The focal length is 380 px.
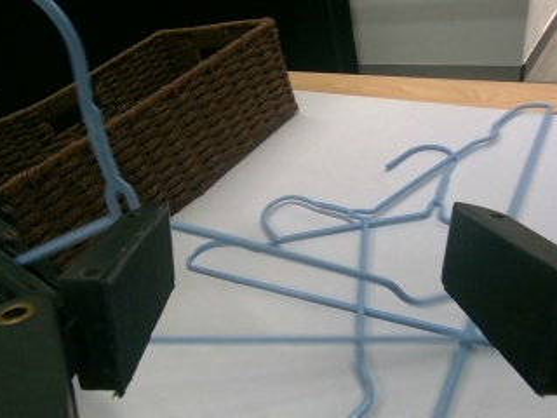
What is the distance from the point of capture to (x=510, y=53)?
148.3 centimetres

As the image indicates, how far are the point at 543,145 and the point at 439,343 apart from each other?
220 millimetres

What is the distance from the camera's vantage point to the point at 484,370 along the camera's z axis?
0.711ft

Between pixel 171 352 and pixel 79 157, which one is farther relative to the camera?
pixel 79 157

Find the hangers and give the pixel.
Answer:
(357, 235)

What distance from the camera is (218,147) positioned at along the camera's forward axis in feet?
1.41

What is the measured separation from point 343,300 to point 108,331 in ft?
0.75

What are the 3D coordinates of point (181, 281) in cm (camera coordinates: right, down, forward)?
(-8.6, 6.5, 33.7)

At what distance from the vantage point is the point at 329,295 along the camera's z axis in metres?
0.28

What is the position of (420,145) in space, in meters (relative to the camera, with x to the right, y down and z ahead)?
(0.143, -0.064, 0.382)

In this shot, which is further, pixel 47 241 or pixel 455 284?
pixel 47 241

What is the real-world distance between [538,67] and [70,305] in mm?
1946

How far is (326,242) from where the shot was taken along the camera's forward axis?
1.059ft

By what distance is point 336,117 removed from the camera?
47.2cm

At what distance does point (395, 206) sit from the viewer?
13.05 inches

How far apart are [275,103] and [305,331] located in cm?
30.2

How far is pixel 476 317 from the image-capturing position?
8.9cm

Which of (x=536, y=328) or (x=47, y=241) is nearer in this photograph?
(x=536, y=328)
